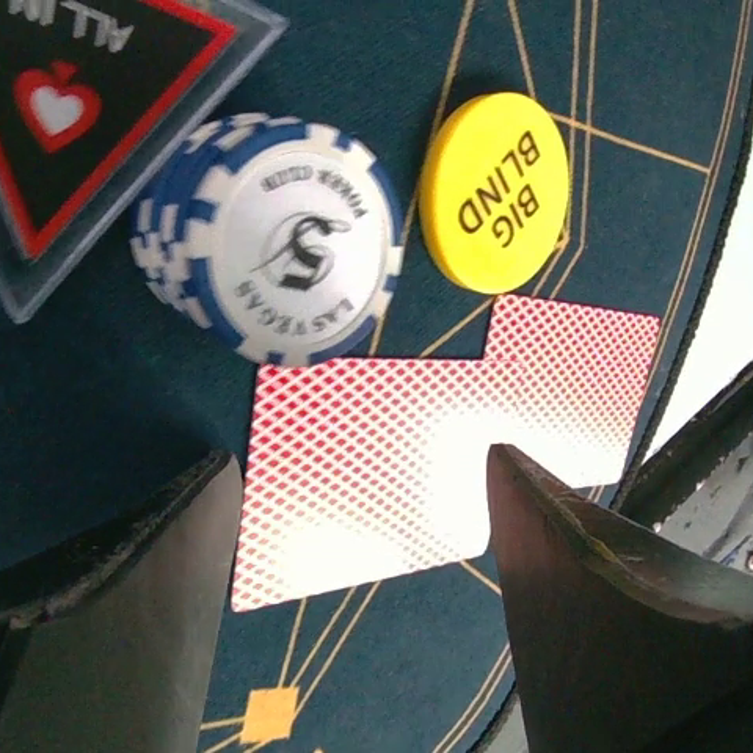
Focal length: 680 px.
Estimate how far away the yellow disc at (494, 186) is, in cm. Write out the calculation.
Physical size ≈ 5.0 cm
Edge pixels: (494, 93), (494, 294)
Apparent size = 294 - 93 = 201 px
Depth = focal length · physical size / apparent size = 680 · 5.0 / 201 = 16.9 cm
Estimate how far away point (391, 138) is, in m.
0.15
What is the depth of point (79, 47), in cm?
10.4
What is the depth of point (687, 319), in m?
0.25
